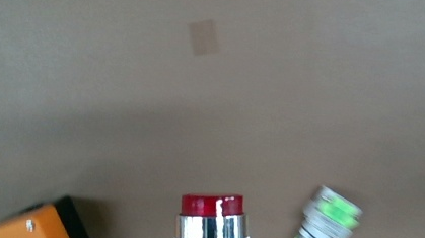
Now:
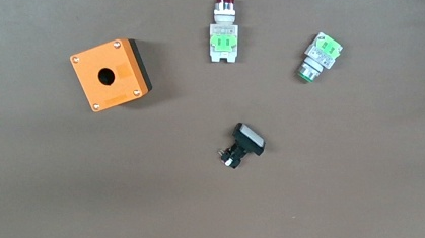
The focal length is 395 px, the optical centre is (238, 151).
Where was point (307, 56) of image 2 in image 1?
[308, 220]
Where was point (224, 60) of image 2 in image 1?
hidden
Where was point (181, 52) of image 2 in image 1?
[134, 210]
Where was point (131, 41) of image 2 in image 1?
[62, 203]
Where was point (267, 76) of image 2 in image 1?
out of view
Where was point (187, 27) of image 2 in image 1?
[141, 179]
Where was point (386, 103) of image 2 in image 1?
out of view
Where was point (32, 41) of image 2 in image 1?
out of view
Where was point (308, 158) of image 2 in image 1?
out of view
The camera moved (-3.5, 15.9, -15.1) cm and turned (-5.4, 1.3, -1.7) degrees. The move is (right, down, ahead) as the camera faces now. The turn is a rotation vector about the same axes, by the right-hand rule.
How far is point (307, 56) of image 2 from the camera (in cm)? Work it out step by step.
Same point in image 1: (308, 220)
Lens distortion: small
Corrected for the turn = (308, 220) rotated by (5.4, -1.3, 1.7) degrees = (297, 184)
Parallax in y = 184 - 56 = 128 px
Pixels from centre = 184 - 151 = 33 px
Depth = (focal length × move down - pixels from centre × move ahead) / parallax = (395 × 15.9 - 33 × (-15.1)) / 128 = (6280.5 - (-498.3)) / 128 = 6778.8 / 128 = 53.0 cm
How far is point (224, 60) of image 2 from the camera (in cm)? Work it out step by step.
Same point in image 1: hidden, so can't triangulate
Depth ≈ 55.5 cm
